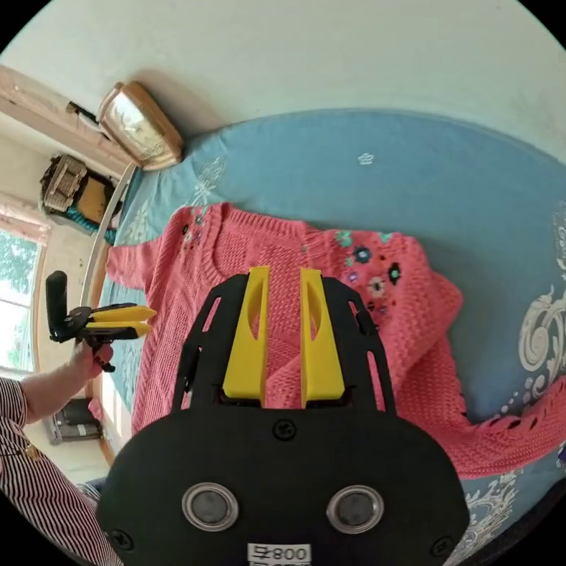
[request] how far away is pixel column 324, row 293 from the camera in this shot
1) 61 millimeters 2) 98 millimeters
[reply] 2
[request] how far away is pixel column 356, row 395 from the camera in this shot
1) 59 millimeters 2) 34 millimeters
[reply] 1
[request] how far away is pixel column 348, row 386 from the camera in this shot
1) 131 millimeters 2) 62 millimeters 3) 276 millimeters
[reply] 2
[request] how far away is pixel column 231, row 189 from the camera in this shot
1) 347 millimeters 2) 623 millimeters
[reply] 1
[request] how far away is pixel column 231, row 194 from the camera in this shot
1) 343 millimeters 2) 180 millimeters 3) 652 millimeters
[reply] 1
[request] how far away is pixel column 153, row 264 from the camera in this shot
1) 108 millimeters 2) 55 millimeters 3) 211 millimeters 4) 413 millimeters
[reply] 4
